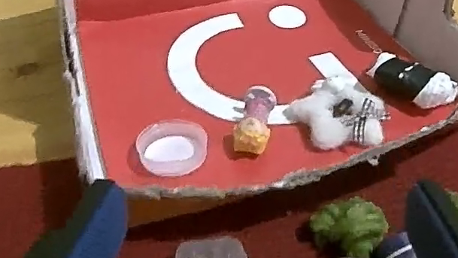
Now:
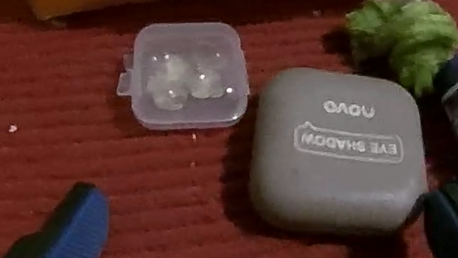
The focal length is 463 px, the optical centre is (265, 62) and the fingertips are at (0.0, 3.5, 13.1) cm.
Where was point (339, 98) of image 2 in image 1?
out of view
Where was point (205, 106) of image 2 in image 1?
out of view
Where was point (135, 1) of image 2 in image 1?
[167, 218]
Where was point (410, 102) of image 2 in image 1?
out of view
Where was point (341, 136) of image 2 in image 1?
out of view
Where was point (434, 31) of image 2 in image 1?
[368, 228]
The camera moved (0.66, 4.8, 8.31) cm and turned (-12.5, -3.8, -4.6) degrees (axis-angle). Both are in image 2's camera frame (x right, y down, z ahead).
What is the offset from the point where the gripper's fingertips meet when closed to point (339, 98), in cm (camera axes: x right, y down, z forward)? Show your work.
Match in image 1: out of view, so can't triangulate
Depth by eye ≈ 12.8 cm
Right of the camera = (x - centre x) × depth / focal length = (339 - 265) × 12.8 / 463 = 2.0 cm
Down from the camera = (y - centre y) × depth / focal length = (98 - 62) × 12.8 / 463 = 1.0 cm
Offset = (right, down, depth) - fingertips = (2.0, 1.0, 12.8) - (0.0, 3.5, 13.1) = (2.0, -2.5, -0.3) cm
Is that point where the fingertips would close? no
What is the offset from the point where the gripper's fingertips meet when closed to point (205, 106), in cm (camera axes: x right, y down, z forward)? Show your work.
Match in image 1: out of view, so can't triangulate
Depth by eye ≈ 13.2 cm
Right of the camera = (x - centre x) × depth / focal length = (205 - 265) × 13.2 / 463 = -1.7 cm
Down from the camera = (y - centre y) × depth / focal length = (106 - 62) × 13.2 / 463 = 1.3 cm
Offset = (right, down, depth) - fingertips = (-1.7, 1.3, 13.2) - (0.0, 3.5, 13.1) = (-1.7, -2.2, 0.1) cm
Is that point where the fingertips would close? no
